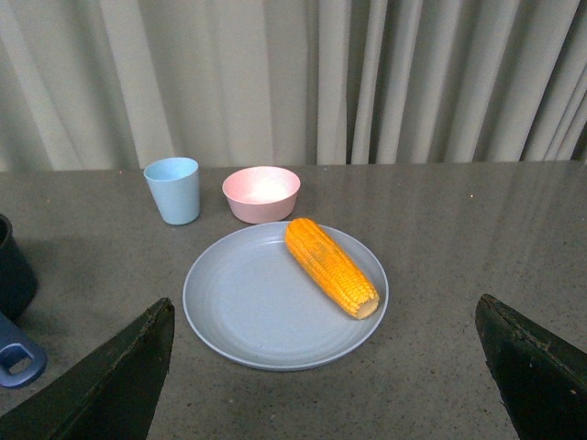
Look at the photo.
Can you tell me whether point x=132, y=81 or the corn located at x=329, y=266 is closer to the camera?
Comparing point x=132, y=81 with the corn located at x=329, y=266, the nearer to the camera is the corn located at x=329, y=266.

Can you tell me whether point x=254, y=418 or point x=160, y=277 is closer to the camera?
Comparing point x=254, y=418 with point x=160, y=277, the nearer to the camera is point x=254, y=418.

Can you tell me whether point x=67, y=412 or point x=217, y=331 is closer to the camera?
Comparing point x=67, y=412 with point x=217, y=331, the nearer to the camera is point x=67, y=412.

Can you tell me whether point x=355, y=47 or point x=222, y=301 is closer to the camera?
Comparing point x=355, y=47 with point x=222, y=301, the nearer to the camera is point x=222, y=301.

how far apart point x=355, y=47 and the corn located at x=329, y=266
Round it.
The real-world distance between point x=355, y=47 and the corn located at x=329, y=266 is approximately 0.42 m.

